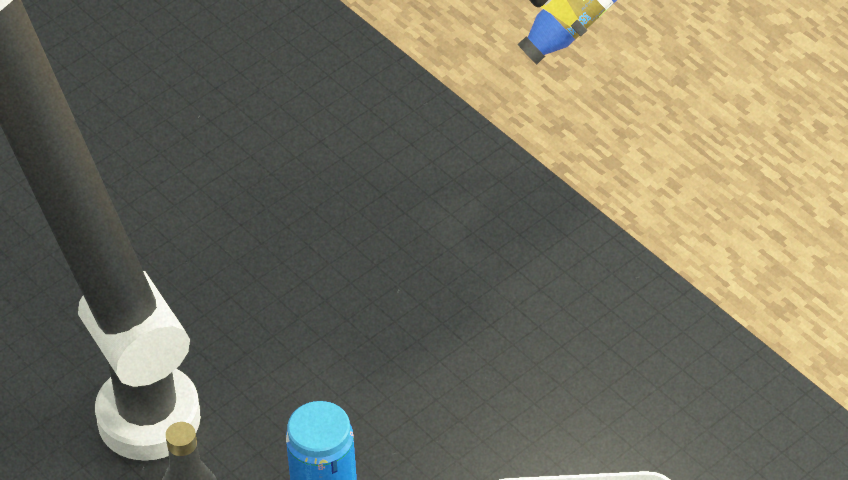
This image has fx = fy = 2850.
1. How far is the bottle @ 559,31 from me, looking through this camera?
3.00 m.
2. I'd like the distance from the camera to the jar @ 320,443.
2.92 m.
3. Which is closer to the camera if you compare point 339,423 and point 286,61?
Point 339,423.
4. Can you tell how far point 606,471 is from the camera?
3.07 m.
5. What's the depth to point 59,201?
2.76 m.
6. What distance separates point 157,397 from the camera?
3.05 m.
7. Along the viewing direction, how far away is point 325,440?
2.92 m.
